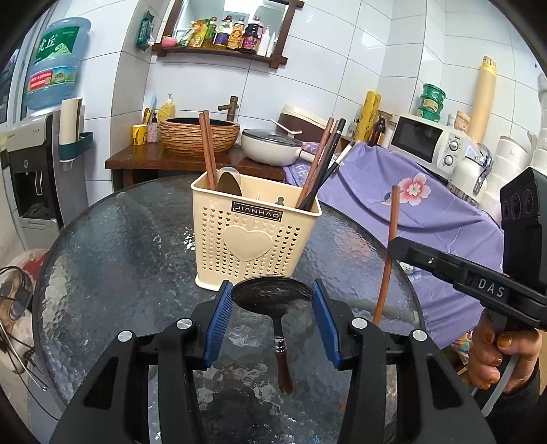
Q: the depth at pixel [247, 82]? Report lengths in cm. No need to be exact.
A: 99
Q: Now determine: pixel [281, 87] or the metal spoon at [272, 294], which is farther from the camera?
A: pixel [281, 87]
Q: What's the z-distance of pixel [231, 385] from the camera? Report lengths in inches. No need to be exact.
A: 7
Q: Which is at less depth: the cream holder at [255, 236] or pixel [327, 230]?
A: cream holder at [255, 236]
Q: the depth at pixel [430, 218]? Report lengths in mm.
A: 639
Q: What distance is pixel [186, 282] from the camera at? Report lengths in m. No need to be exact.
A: 0.29
